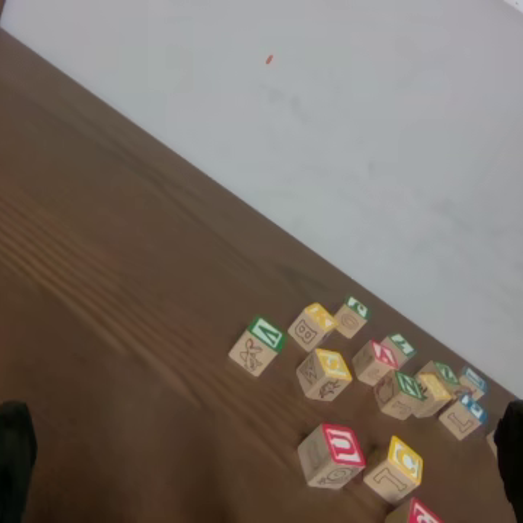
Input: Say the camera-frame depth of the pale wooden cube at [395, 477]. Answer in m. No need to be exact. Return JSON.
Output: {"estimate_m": 0.34}
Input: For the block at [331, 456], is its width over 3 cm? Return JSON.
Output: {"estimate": true}
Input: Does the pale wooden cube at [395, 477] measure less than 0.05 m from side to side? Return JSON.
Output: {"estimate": true}
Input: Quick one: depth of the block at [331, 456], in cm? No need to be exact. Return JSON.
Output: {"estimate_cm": 31}
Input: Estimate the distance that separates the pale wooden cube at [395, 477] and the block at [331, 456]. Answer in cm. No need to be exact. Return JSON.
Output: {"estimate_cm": 6}
